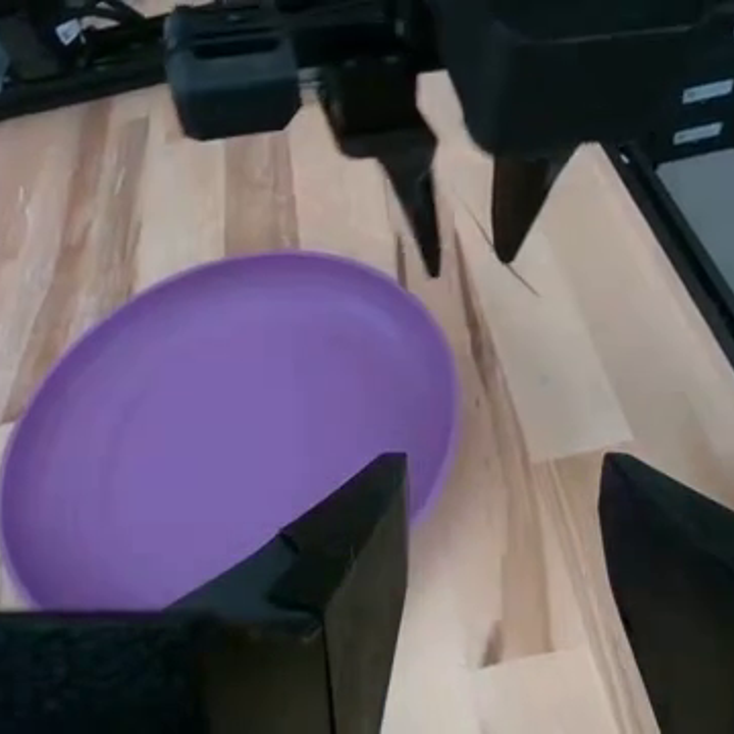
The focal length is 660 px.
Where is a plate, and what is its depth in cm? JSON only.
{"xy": [229, 449], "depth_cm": 29.0}
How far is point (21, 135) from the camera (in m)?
0.485
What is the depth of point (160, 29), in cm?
51.3
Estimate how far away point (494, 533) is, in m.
0.256
